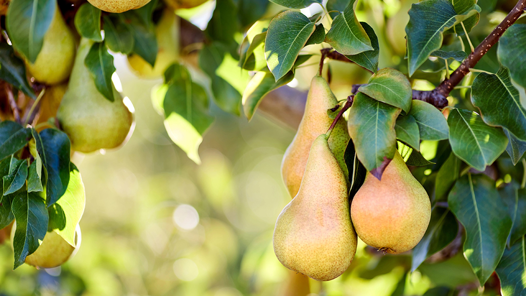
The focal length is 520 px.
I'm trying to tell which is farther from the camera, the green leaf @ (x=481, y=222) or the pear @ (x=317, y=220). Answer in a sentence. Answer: Of the green leaf @ (x=481, y=222) and the pear @ (x=317, y=220), the one sitting further away is the green leaf.
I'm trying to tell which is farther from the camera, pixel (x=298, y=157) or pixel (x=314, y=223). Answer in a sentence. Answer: Of pixel (x=298, y=157) and pixel (x=314, y=223), the one sitting further away is pixel (x=298, y=157).
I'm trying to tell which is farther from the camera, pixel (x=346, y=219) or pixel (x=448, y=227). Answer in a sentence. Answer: Of pixel (x=346, y=219) and pixel (x=448, y=227), the one sitting further away is pixel (x=448, y=227).
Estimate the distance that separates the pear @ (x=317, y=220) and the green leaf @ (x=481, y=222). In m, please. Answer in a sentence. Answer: The distance separating the pear @ (x=317, y=220) and the green leaf @ (x=481, y=222) is roughly 0.184 m.
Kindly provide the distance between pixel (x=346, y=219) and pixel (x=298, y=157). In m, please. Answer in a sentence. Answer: The Euclidean distance from pixel (x=346, y=219) to pixel (x=298, y=157) measures 0.083 m.
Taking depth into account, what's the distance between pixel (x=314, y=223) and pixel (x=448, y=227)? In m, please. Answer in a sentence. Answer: The direct distance between pixel (x=314, y=223) and pixel (x=448, y=227) works out to 0.227 m.
